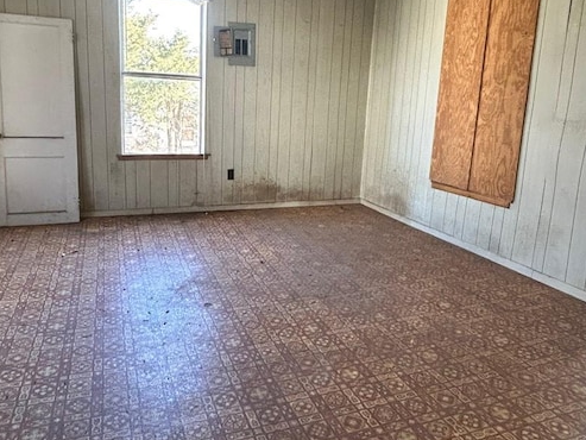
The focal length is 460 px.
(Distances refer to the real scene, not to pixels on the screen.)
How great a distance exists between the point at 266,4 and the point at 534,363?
4256mm

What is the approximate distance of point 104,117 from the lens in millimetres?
4608

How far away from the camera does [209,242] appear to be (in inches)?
164

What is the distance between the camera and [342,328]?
8.93 ft

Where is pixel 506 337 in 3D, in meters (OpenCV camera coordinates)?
(1.21, 0.66, 2.73)

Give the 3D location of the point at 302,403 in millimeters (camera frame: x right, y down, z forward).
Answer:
(36, 788, 2036)

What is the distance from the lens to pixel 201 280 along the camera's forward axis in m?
3.32

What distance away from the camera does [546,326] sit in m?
2.90

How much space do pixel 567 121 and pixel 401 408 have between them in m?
2.46

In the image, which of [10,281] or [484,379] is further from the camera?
[10,281]

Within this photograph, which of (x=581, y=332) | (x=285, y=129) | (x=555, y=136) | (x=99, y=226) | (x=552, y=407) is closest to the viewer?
(x=552, y=407)

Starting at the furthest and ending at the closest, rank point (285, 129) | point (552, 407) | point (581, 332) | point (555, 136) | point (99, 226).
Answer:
point (285, 129), point (99, 226), point (555, 136), point (581, 332), point (552, 407)

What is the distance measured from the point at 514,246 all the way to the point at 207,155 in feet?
10.3

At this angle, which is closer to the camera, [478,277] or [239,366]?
[239,366]

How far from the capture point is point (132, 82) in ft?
15.3

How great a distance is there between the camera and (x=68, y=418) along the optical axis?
1.85 m

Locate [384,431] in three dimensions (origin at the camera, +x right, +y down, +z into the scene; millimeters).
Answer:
(359, 835, 1906)

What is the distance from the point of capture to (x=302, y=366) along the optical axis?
2.32 metres

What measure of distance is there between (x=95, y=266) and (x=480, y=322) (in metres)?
2.70

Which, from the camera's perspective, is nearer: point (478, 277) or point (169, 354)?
point (169, 354)

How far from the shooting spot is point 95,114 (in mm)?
4575

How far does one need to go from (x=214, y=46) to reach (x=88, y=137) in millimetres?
1638

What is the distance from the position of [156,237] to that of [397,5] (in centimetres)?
360
